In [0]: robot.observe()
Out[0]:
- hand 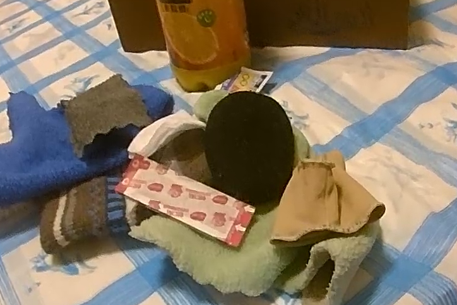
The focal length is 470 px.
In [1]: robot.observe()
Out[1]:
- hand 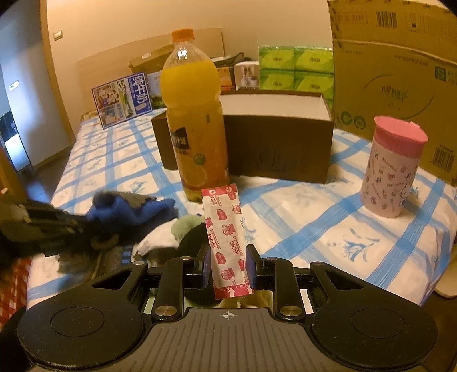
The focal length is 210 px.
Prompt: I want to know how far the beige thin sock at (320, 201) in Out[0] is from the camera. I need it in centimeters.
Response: Approximately 26 centimeters.

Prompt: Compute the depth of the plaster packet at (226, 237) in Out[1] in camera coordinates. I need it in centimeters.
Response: That's 14 centimeters.

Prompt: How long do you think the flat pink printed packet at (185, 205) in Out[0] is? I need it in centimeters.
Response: Approximately 9 centimeters.

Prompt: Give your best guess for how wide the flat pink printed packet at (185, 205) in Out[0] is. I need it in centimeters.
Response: 3 centimeters

